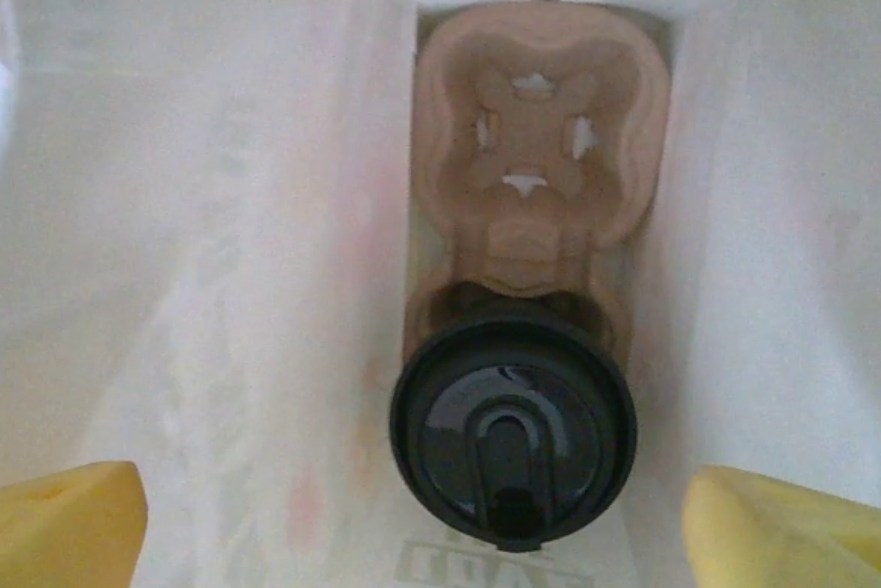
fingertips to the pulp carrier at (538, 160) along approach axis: 22 cm
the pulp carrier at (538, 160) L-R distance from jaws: right by 6 cm
